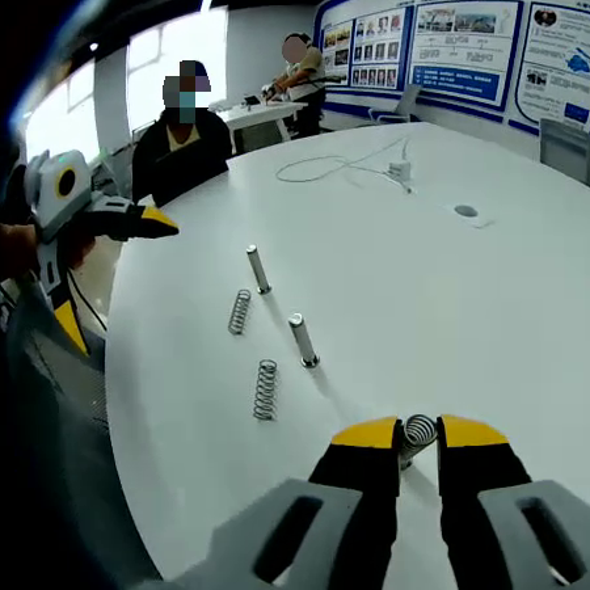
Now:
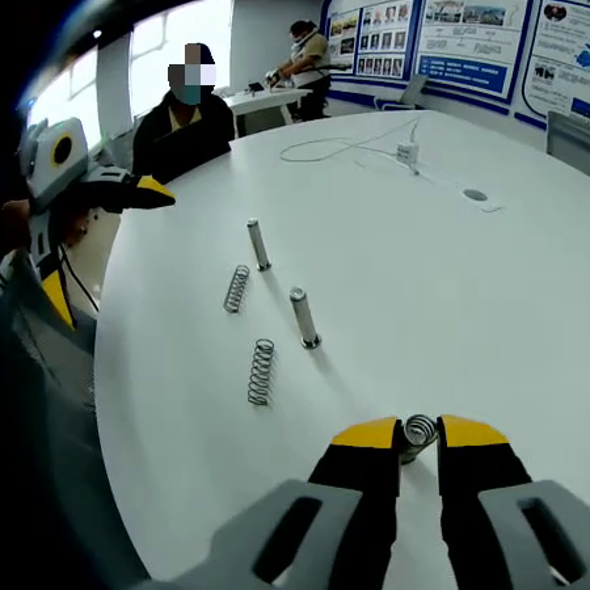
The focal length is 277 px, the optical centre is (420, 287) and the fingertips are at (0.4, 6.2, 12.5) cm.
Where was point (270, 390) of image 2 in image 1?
[274, 406]
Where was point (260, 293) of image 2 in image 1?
[261, 315]
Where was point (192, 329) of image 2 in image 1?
[198, 350]
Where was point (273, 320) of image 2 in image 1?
[274, 341]
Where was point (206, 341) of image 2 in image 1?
[213, 362]
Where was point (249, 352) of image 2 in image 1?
[254, 371]
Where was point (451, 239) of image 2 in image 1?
[443, 257]
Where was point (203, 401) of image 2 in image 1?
[212, 417]
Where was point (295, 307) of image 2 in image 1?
[294, 331]
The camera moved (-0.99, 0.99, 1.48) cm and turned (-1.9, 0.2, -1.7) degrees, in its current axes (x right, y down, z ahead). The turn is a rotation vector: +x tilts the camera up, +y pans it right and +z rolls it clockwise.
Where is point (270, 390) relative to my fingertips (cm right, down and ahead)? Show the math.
Same point in image 1: (274, 406)
Lens distortion: too large to triangulate
Depth ~ 17.4 cm
Right of the camera ~ -11.2 cm
Down from the camera ~ 7.7 cm
Offset = (right, down, depth) - fingertips = (-11.2, 7.7, 17.4) - (0.4, 6.2, 12.5) = (-11.6, 1.5, 4.9) cm
Between the fingers? no
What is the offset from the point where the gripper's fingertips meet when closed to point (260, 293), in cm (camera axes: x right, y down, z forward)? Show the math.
Same point in image 1: (261, 315)
Lens distortion: too large to triangulate
Depth ~ 23.6 cm
Right of the camera ~ -15.5 cm
Down from the camera ~ 0.5 cm
Offset = (right, down, depth) - fingertips = (-15.5, 0.5, 23.6) - (0.4, 6.2, 12.5) = (-15.9, -5.7, 11.1) cm
Between the fingers? no
